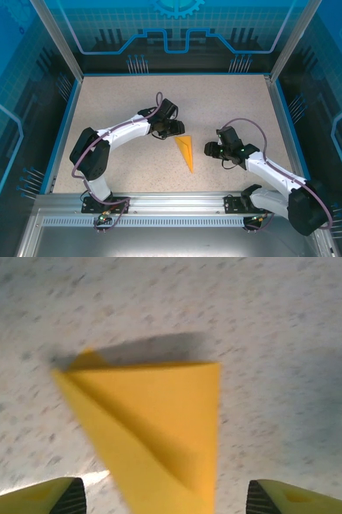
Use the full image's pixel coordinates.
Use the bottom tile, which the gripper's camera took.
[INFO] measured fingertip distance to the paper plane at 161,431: 8.5 cm.
